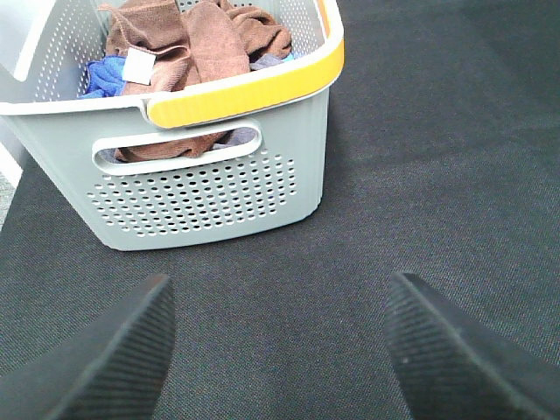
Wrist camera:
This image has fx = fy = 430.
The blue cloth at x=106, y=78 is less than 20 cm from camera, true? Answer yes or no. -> no
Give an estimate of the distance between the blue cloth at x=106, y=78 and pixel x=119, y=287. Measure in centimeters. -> 23.1
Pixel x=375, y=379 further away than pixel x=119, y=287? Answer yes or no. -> no
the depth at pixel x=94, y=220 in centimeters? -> 38.1
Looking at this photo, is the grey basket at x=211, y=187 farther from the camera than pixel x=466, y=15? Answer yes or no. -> no
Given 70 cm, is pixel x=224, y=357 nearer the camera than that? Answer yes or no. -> yes
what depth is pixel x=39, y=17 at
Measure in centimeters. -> 42.7
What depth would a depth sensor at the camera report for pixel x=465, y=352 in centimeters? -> 7.9
